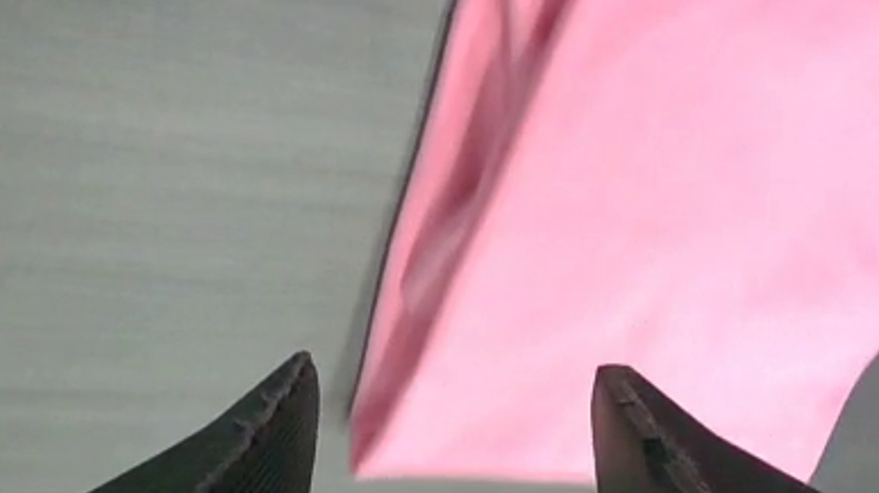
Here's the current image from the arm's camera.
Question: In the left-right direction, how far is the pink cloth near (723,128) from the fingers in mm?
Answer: Right by 77 millimeters

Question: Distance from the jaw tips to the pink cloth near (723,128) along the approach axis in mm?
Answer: About 120 millimeters

